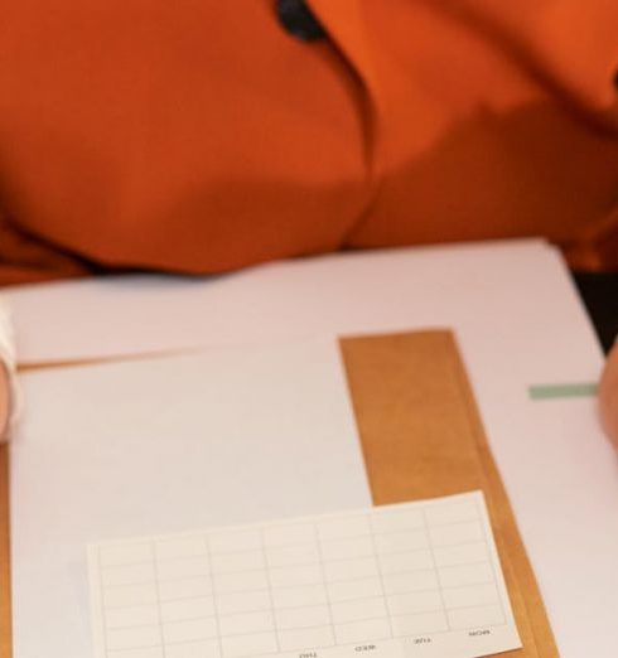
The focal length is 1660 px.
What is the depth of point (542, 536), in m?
0.635
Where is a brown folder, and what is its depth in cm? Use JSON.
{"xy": [438, 450], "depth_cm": 65.7}
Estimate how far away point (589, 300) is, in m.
0.737
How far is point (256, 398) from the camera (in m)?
0.665
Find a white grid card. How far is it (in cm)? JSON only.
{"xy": [312, 586], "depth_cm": 61.5}
